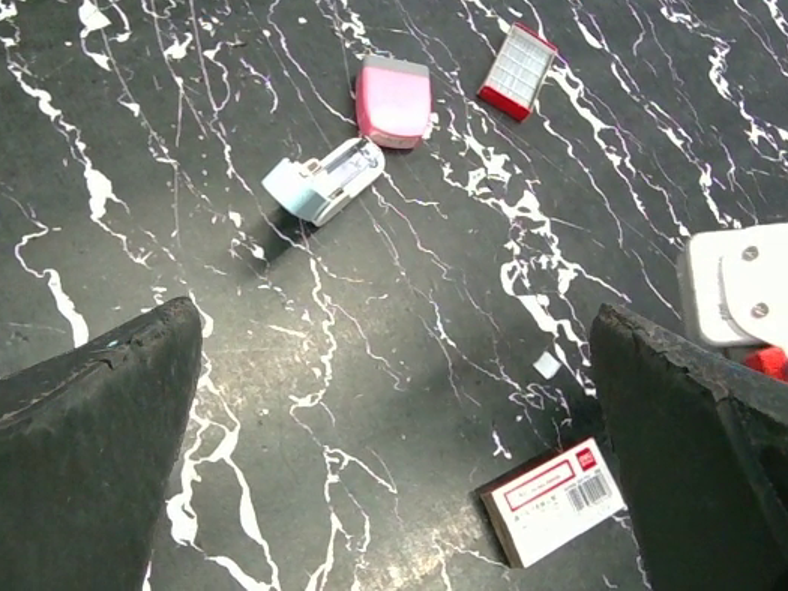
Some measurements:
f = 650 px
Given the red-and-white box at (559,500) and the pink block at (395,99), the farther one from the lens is the pink block.
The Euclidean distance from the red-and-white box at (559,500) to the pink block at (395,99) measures 237 mm.
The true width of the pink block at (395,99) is 45 mm.
